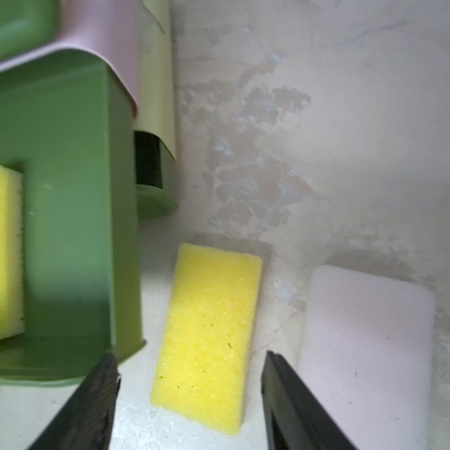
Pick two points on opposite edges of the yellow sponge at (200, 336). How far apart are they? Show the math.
Actual size ≈ 6.5 cm
Endpoints: (165, 331), (249, 345)
Apparent size = √((249 - 165)² + (345 - 331)²) = 85 px
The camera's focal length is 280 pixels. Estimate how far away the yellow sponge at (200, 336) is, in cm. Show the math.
Depth = focal length · actual size / apparent size = 280 · 6.5 / 85 = 21.4 cm
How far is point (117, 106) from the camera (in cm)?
16.6
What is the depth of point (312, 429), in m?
0.07
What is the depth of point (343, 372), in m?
0.18
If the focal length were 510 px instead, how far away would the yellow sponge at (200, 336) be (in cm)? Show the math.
Depth = focal length · actual size / apparent size = 510 · 6.5 / 85 = 39.0 cm
